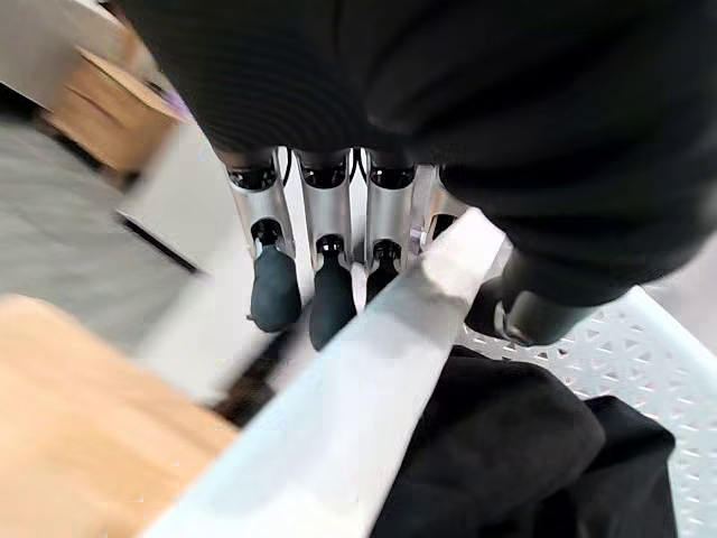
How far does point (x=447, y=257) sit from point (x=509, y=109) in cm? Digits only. 4.9
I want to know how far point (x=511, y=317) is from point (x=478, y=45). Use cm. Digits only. 5.5
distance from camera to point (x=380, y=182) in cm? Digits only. 11.4
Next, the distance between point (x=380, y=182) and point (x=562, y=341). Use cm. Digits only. 13.2
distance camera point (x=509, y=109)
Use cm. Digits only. 5.1
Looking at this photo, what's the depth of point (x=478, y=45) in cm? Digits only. 4.5
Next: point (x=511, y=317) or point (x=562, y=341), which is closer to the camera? point (x=511, y=317)
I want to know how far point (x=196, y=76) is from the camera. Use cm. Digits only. 6.1
